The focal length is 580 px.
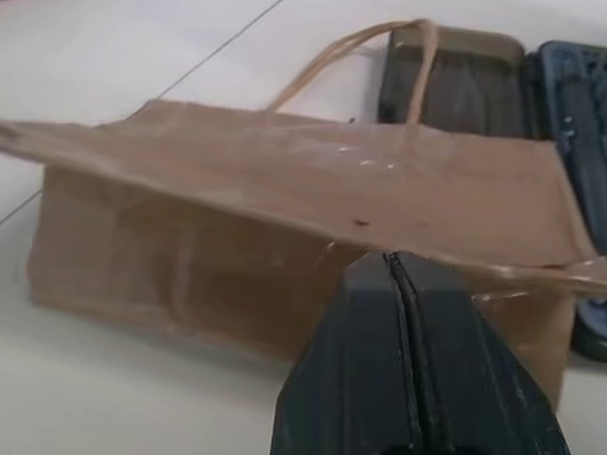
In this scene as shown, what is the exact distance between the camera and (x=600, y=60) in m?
0.30

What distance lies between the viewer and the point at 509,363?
0.217ft

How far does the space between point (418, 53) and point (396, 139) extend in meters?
0.10

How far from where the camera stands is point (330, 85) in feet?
1.01

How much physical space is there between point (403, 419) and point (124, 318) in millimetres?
165

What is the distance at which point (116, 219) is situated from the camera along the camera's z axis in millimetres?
183

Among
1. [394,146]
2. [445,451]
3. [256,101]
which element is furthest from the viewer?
[256,101]

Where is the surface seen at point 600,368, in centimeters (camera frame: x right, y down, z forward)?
(11.1, 5.3, 20.8)

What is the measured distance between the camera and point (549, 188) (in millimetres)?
215

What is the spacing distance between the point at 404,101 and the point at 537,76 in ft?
0.25

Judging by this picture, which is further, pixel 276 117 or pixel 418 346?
pixel 276 117

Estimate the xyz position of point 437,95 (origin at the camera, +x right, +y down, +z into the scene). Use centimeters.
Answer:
(6.9, -6.9, 29.5)

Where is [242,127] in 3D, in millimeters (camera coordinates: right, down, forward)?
(-25, -42, 243)

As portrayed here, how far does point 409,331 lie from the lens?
6.9 cm

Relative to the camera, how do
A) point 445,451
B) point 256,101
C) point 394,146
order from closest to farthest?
point 445,451 → point 394,146 → point 256,101

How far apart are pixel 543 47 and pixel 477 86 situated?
5.0 centimetres

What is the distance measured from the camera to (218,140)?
0.754 feet

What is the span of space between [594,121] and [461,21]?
0.380ft

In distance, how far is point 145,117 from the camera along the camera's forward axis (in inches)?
9.59

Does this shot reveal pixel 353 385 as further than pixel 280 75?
No

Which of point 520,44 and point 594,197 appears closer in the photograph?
point 594,197

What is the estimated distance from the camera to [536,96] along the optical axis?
0.29 meters

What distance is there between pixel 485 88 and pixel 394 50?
2.17 inches
